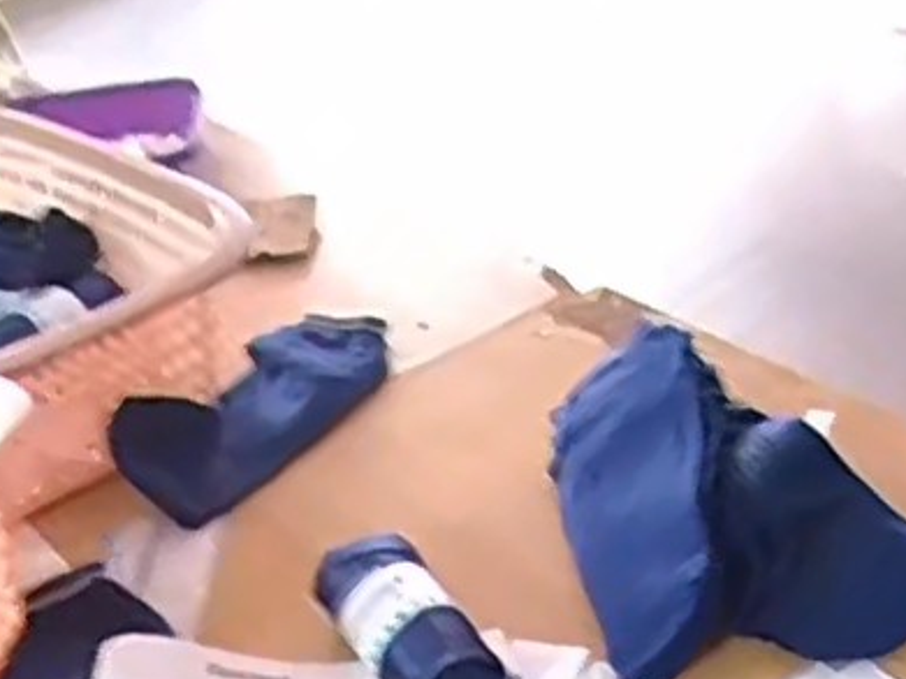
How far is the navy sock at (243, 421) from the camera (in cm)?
75.8
